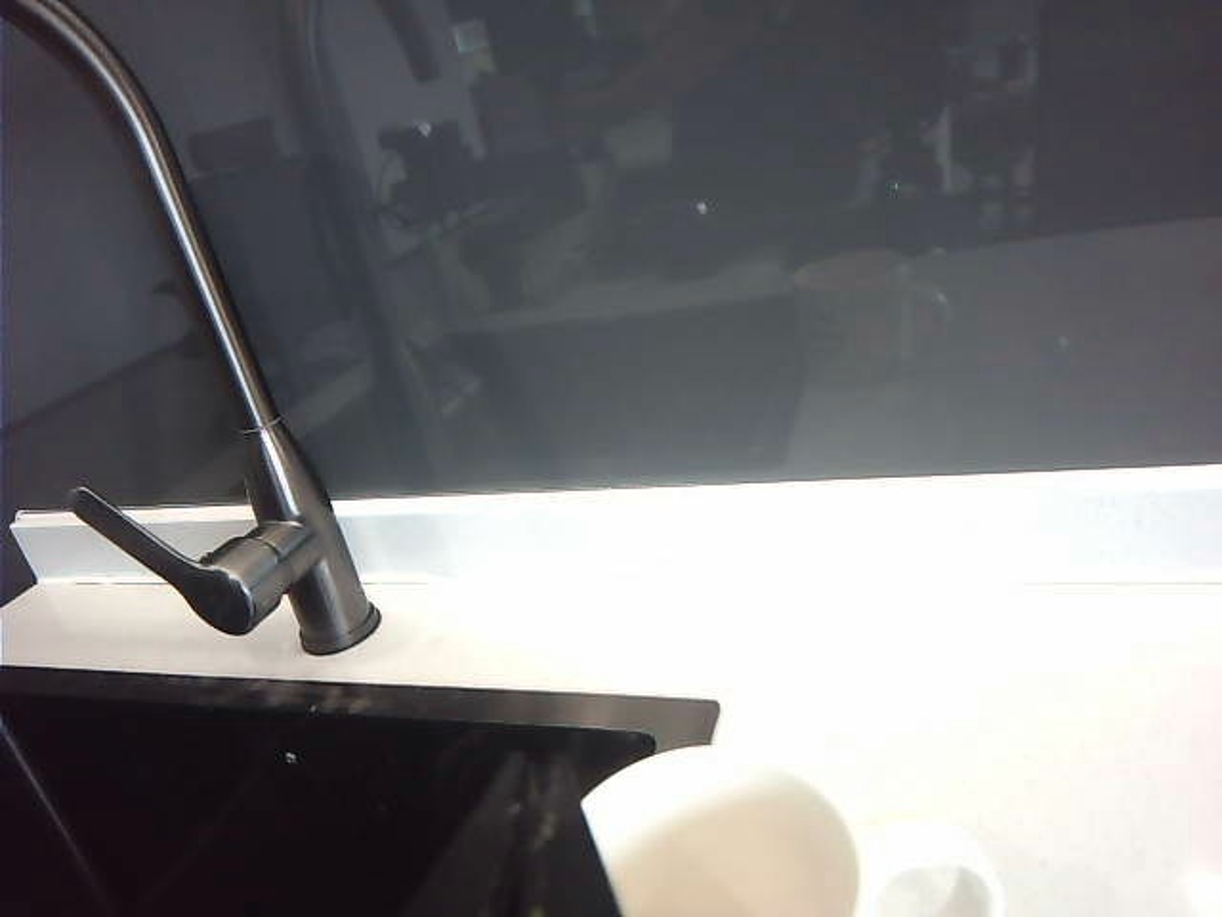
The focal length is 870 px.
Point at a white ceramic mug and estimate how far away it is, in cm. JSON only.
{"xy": [707, 831], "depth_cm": 25.6}
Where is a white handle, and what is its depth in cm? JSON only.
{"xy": [892, 851], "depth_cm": 23.2}
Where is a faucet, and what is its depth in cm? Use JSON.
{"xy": [294, 553], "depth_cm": 48.9}
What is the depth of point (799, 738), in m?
0.379
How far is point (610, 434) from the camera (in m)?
0.502
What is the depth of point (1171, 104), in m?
0.353
